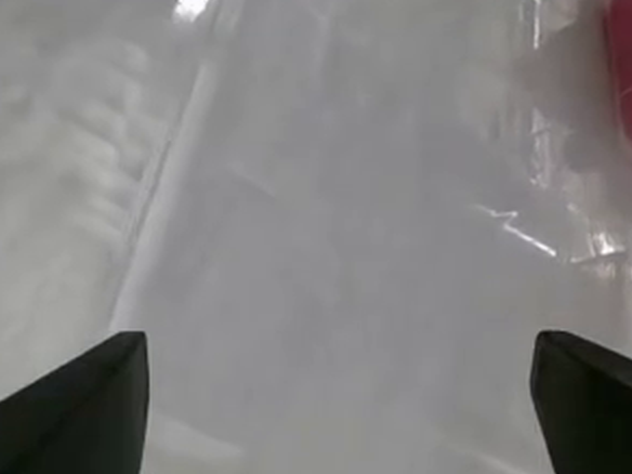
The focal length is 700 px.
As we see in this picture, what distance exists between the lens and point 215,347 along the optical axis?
0.641 feet

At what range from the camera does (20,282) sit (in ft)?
0.549

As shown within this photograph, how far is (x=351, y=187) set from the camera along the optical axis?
25.4 cm

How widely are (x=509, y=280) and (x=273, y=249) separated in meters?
0.118

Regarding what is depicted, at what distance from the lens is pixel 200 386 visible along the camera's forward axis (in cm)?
18.8

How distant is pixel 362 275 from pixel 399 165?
0.182ft

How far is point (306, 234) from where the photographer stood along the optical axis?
0.762ft

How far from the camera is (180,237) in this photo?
0.661ft

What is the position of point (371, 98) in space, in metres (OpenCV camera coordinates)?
(0.021, -0.054, 0.280)

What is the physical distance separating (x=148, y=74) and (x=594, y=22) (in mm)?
320

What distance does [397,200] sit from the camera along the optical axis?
26.8 centimetres

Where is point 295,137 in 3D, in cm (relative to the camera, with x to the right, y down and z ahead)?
(-0.8, -3.5, 24.6)

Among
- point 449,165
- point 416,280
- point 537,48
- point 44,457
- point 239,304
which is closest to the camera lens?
point 44,457

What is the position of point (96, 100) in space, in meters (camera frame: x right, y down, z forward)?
(-0.064, -0.039, 0.200)

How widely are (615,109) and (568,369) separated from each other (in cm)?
35.3

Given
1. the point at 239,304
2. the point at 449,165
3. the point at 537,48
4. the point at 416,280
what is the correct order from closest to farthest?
the point at 239,304 < the point at 416,280 < the point at 449,165 < the point at 537,48

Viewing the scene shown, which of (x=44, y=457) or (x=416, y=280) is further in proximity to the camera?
(x=416, y=280)

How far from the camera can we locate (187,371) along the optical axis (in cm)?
18.7

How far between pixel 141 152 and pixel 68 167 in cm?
2.4

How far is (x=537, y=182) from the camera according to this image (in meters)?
0.333

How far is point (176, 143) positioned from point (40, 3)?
5.6 centimetres

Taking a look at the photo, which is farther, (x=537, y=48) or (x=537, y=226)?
(x=537, y=48)

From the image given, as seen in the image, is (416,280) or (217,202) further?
(416,280)
